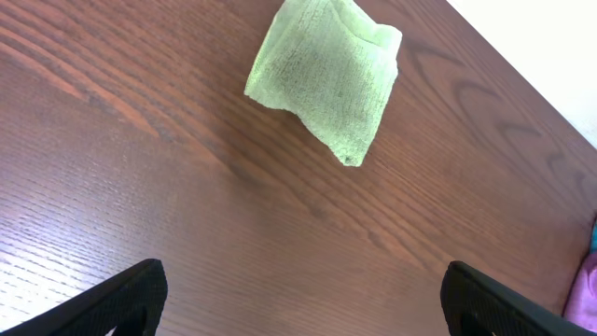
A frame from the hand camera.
(1) What's the hand-relative offset to the cloth at x=324, y=73?
Solution: Relative to the jaws and in their own frame, the cloth at x=324, y=73 is 2.2 centimetres right, 2.6 centimetres up and 23.3 centimetres forward.
